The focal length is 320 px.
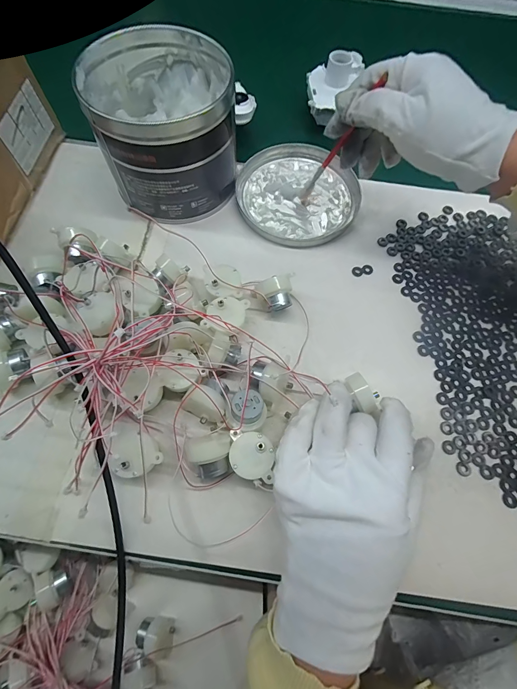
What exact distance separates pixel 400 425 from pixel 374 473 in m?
0.04

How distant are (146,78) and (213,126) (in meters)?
0.10

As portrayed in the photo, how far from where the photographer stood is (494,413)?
0.27 metres

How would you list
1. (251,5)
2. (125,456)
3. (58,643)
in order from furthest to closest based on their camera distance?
(251,5) → (58,643) → (125,456)

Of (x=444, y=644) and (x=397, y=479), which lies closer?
(x=397, y=479)

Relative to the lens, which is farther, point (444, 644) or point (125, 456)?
point (444, 644)

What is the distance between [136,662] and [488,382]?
41.8 centimetres

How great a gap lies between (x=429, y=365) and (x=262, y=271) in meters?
0.18

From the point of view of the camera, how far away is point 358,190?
13.63 inches

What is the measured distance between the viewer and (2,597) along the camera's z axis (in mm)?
312

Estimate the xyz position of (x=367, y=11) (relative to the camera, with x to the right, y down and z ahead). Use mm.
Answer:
(181, -550, 535)

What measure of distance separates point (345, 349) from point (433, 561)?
168mm

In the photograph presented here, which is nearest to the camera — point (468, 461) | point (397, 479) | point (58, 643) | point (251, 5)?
point (397, 479)

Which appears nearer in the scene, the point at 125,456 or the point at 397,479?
the point at 397,479

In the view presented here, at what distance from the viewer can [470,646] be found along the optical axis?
254 millimetres

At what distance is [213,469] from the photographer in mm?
232

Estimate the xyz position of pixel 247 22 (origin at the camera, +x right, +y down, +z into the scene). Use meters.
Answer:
(-0.019, -0.551, 0.554)

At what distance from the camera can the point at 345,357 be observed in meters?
0.29

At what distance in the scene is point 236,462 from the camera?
0.23 m

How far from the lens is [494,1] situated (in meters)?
0.52

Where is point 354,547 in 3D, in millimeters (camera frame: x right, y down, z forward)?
(55, 117, 186)

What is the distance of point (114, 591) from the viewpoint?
334 mm

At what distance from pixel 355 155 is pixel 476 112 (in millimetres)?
90
